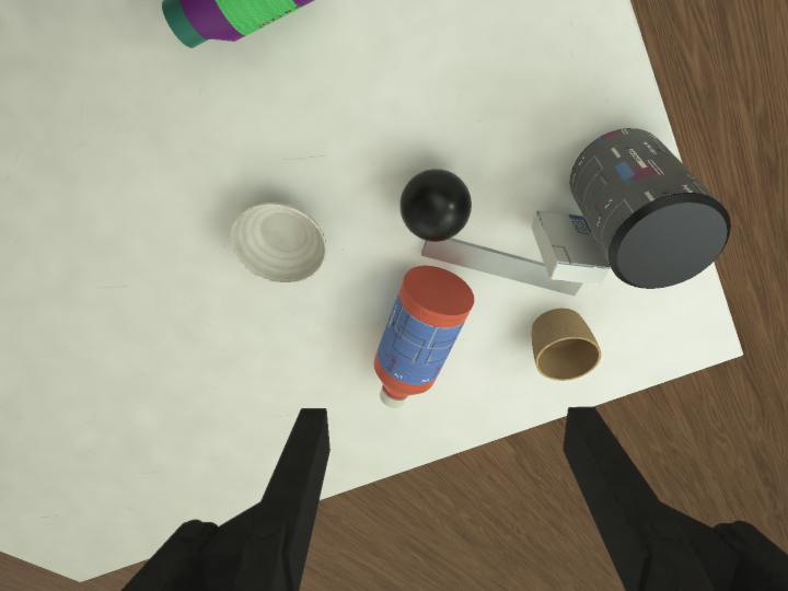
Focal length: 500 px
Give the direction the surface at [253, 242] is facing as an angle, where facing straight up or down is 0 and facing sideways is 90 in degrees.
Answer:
around 36°
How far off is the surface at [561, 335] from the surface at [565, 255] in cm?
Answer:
around 11.4 centimetres
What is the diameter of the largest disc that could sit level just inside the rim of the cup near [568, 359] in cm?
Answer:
around 5.7 centimetres
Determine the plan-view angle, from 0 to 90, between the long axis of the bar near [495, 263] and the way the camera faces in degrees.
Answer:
around 74°
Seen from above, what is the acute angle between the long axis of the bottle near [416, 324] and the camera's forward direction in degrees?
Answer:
around 14°
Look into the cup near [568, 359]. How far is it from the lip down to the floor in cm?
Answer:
around 4.0 centimetres
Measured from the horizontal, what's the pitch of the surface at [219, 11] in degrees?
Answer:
around 9°
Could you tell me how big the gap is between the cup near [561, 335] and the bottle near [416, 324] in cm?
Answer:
around 8.0 centimetres
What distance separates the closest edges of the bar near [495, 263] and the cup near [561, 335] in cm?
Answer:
around 1.9 centimetres
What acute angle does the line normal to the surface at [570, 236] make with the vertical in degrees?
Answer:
around 90°
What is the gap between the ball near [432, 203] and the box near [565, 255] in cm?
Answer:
around 6.4 centimetres
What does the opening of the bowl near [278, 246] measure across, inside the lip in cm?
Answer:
around 7.9 centimetres
